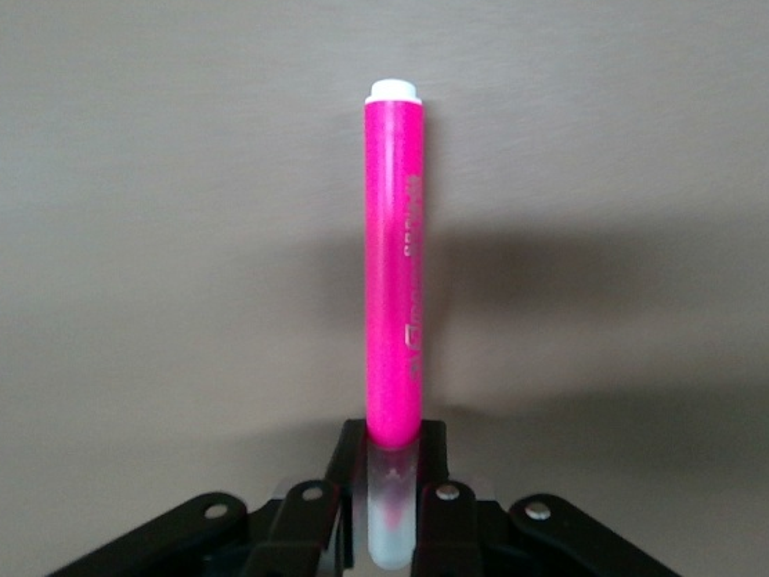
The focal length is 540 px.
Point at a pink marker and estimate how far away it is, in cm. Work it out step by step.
Location: (396, 114)
Opposite edges: (394, 79), (394, 447)
Span in the image = 447 − 79 = 368 px
Real span ≈ 9.3 cm
Distance = focal length × real span / span in the image = 540 × 9.3 / 368 = 13.6 cm
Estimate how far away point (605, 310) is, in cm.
15.7
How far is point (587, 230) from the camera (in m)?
0.154
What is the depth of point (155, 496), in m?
0.183
